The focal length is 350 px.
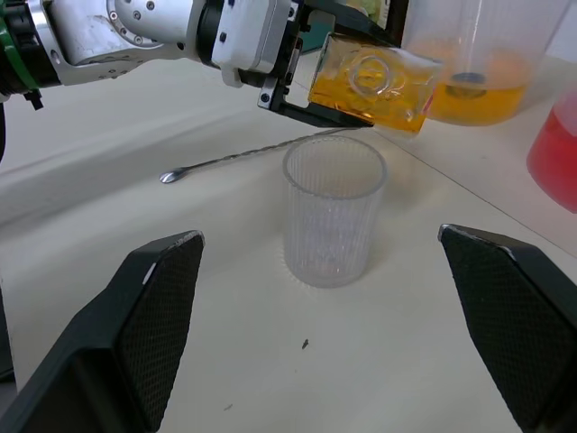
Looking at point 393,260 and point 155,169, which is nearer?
point 393,260

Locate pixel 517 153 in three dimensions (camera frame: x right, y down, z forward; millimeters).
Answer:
(255, -67, 397)

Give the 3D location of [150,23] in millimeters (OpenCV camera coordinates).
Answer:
(-93, -126, 232)

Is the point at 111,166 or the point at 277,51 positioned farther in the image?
the point at 111,166

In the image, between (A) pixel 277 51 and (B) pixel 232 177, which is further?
(B) pixel 232 177

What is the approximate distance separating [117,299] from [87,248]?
0.27 metres

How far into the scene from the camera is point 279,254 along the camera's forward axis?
0.963ft

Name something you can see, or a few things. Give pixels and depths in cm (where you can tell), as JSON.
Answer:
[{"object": "long spoon", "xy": [173, 175], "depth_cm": 35.7}, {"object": "glass", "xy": [334, 212]}]

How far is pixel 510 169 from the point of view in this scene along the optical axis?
1.236ft

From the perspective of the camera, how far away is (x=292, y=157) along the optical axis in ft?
0.76

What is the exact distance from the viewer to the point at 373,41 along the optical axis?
241mm

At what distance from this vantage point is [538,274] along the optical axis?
68 mm

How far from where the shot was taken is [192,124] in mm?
427

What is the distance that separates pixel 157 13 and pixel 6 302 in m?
0.23

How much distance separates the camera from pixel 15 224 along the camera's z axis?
0.31 m

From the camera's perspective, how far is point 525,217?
325 mm

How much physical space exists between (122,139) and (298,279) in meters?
0.27

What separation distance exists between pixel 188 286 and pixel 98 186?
1.010 feet
